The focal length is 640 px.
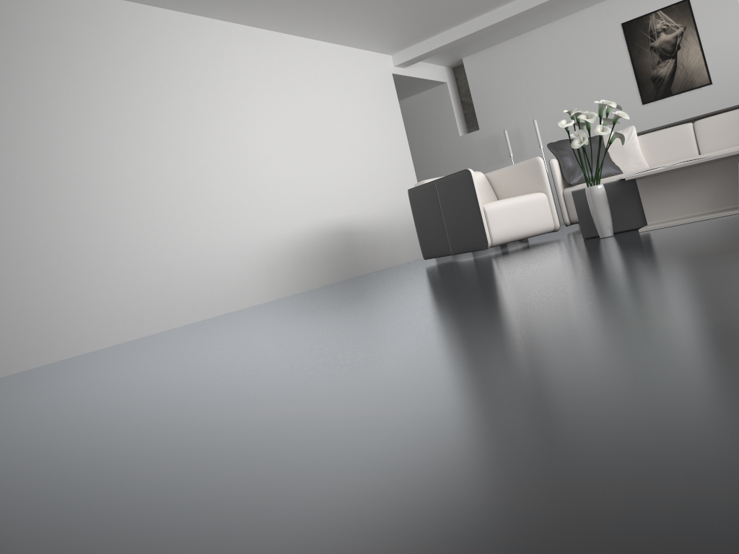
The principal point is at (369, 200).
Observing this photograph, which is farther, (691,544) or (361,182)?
(361,182)

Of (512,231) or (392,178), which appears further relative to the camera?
(392,178)

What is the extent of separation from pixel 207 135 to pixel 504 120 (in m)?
4.54

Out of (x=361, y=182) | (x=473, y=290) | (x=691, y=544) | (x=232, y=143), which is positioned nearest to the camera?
(x=691, y=544)

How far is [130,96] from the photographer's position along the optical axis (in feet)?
15.4

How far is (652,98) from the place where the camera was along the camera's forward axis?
7.37m

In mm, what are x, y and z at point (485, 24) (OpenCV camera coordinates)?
(1293, -1973, 7095)

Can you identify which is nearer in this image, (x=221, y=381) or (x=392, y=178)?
(x=221, y=381)

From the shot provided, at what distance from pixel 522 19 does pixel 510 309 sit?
6.54m

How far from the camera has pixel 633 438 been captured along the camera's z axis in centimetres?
65

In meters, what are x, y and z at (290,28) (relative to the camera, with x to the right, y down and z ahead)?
(-0.77, -1.68, 6.19)

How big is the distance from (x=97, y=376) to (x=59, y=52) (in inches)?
107

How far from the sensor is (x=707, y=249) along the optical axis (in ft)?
6.77

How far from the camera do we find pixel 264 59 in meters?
5.96

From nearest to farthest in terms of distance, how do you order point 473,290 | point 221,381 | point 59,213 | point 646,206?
point 221,381 < point 473,290 < point 646,206 < point 59,213

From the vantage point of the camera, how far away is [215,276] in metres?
4.94

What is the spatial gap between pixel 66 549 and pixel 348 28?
6.24 meters

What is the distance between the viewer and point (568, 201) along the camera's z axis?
18.2 ft

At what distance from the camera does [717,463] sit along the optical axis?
554 millimetres

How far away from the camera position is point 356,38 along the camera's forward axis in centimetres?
692

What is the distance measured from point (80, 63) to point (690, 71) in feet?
20.5

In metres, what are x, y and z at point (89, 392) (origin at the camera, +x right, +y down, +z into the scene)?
(-0.89, 0.61, 2.01)

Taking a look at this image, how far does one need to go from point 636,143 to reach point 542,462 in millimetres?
5637
